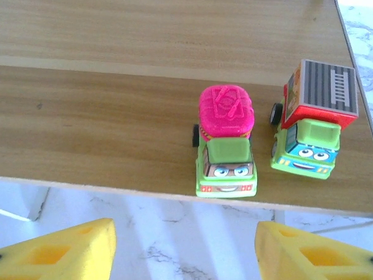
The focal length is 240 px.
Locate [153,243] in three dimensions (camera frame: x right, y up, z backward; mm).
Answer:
(-37, -114, -266)

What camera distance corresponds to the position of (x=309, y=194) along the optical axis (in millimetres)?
126

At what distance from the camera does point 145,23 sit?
18.7cm

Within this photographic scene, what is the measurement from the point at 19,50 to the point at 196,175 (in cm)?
16.1

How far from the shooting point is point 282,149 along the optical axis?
0.121 metres

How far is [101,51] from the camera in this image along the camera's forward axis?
0.571 feet

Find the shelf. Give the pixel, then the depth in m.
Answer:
[99, 101], 0.154 m

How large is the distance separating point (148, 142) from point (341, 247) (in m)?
0.102

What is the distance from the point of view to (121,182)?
0.130m

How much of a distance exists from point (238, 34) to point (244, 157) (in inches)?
4.60

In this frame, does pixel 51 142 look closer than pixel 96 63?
Yes

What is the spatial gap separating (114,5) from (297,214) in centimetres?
28.4

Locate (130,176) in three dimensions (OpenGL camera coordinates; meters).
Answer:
(-0.030, -0.020, -0.131)

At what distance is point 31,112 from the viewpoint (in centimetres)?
15.0

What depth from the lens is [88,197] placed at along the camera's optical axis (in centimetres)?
28.8

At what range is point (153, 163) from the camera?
5.30 inches

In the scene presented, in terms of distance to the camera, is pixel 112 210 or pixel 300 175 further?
pixel 112 210

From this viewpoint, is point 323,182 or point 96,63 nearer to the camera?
point 323,182
